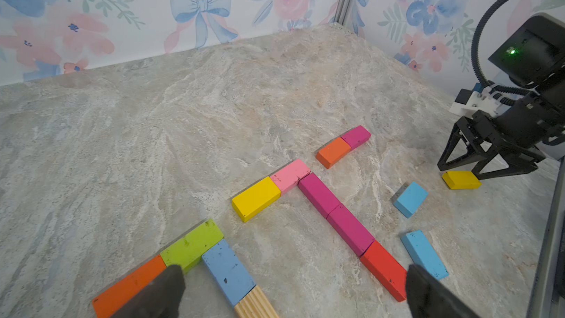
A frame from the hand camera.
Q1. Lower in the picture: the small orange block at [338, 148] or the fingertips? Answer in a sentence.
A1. The fingertips are lower in the picture.

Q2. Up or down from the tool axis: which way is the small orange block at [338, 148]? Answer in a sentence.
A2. Move down.

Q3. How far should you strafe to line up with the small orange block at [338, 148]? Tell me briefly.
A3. Should be 2.9 inches right.

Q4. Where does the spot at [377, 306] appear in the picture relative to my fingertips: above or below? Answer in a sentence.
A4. In the picture, the spot at [377, 306] is below the fingertips.

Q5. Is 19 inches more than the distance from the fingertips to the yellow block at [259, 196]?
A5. Yes

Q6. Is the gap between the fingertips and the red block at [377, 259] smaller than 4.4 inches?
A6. No

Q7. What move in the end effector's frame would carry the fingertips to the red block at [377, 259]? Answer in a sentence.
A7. Shift 4.0 inches right, 6.4 inches down and 5.1 inches forward.

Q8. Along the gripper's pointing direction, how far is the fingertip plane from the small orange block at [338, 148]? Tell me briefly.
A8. Roughly 11.3 inches.

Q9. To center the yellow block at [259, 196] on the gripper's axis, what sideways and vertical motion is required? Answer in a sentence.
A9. It's 1.9 inches left and 4.5 inches down.

